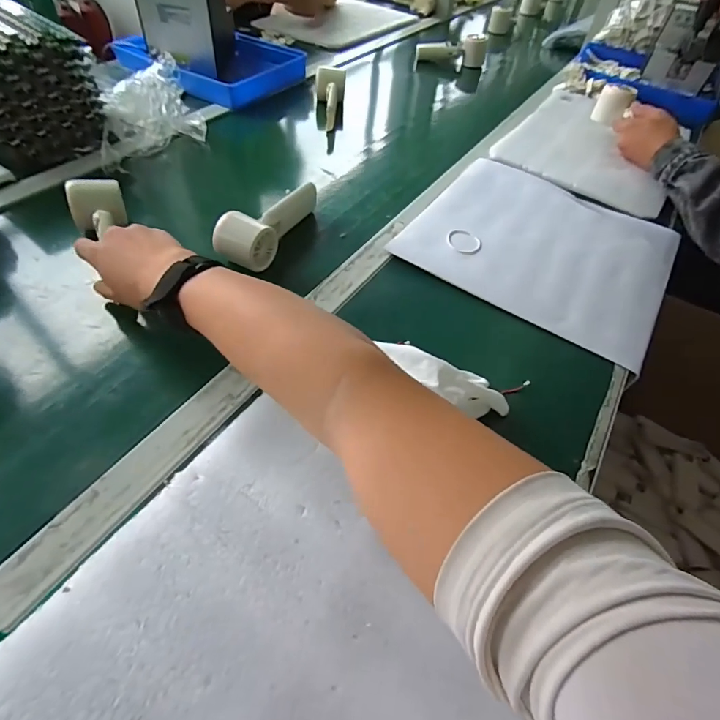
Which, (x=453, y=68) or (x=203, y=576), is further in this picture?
(x=453, y=68)

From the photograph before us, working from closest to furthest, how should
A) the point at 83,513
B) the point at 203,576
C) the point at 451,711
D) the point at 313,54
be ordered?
the point at 451,711 → the point at 203,576 → the point at 83,513 → the point at 313,54

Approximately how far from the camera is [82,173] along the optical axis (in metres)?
0.620

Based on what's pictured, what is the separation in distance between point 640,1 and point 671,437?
1.010m

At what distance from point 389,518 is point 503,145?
730 millimetres

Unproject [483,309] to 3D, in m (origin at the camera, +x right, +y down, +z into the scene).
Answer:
(0.148, -0.060, 0.496)

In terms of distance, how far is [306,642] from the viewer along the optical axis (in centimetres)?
24.7

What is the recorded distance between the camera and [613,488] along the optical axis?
30.46 inches

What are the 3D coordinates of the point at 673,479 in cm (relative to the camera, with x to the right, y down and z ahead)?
(58.1, 22.2, 76.6)

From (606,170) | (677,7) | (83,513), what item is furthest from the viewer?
(677,7)

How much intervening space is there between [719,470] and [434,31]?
136.5 cm

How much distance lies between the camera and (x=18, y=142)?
576mm

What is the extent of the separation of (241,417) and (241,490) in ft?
0.209

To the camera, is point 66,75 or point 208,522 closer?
point 208,522

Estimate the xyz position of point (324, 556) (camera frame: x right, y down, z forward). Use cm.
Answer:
(-2.4, 13.3, 27.9)

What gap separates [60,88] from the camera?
0.589 metres

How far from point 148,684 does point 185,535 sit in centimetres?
7.9

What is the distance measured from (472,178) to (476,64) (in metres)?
0.607

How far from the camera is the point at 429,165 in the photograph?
1.218 meters

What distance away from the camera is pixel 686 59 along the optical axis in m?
0.867

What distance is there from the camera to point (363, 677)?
24.1cm

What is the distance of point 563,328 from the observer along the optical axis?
0.469 metres
